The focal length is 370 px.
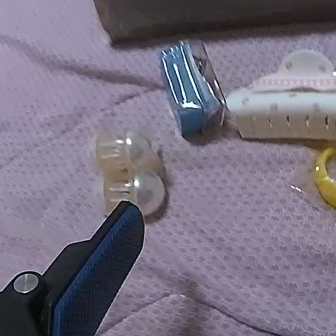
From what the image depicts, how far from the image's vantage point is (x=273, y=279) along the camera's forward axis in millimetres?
160

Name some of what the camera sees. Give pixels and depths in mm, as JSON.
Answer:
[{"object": "shallow brown tray", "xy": [267, 9], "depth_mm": 210}]

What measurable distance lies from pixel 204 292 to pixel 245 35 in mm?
158

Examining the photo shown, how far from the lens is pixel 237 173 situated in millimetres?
189

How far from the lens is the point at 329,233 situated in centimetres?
16.3

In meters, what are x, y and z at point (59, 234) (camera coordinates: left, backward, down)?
(0.061, -0.195, 0.037)

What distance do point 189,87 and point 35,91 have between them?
0.374 ft

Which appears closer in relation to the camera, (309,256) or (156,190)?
(309,256)

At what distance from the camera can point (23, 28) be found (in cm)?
27.2

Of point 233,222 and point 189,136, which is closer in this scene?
point 233,222

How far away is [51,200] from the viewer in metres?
0.20

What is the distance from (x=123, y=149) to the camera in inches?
6.94

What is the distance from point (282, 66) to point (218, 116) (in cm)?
4.4

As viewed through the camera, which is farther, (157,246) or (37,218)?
(37,218)

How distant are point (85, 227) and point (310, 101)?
0.13 m

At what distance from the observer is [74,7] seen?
27.2 cm

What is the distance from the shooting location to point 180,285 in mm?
168

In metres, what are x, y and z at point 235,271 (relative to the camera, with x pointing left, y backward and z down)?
(-0.029, -0.165, 0.048)
